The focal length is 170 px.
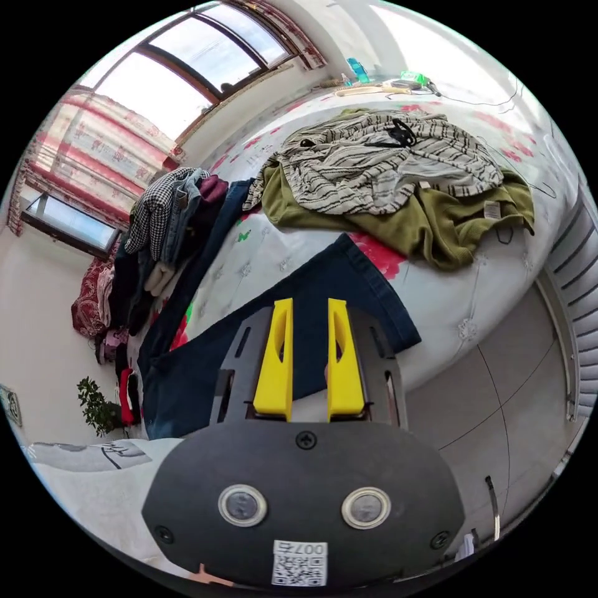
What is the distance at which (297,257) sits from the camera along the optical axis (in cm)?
31.0

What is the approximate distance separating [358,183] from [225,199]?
45.4 cm

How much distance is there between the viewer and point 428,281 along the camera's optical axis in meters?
0.191

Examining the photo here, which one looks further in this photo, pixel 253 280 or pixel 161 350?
pixel 161 350

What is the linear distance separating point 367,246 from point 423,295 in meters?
0.111

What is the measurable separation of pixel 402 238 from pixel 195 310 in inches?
19.57

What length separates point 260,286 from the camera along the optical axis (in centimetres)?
33.3

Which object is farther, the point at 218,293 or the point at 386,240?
the point at 218,293

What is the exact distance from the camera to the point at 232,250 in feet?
1.382

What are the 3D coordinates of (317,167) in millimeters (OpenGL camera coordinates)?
(33, 266, -276)

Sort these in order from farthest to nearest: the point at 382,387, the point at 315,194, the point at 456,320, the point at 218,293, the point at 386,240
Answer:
1. the point at 218,293
2. the point at 315,194
3. the point at 386,240
4. the point at 456,320
5. the point at 382,387

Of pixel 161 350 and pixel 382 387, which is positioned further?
pixel 161 350

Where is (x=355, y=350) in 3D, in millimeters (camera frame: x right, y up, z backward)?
(26, -21, -79)

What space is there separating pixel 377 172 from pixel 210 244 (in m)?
0.443

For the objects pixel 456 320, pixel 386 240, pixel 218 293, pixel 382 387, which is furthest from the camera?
pixel 218 293

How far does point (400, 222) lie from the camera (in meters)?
0.204

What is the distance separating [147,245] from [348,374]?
2.311 feet

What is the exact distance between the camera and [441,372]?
0.176m

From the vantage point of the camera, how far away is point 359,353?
78mm

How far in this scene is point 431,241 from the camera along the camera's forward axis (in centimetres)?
17.0

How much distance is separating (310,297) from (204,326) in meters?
0.291

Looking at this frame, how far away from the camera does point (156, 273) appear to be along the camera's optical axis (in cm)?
55.0

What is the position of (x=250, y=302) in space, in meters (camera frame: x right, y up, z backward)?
(-0.094, 0.006, -0.322)
